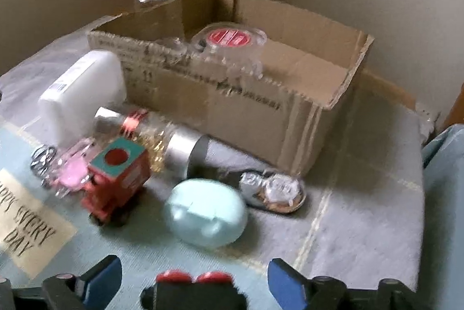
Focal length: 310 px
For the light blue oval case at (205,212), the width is 57mm.
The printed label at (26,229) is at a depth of 218mm.
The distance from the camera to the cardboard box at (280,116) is 218mm.
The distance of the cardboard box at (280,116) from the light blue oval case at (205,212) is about 91mm.
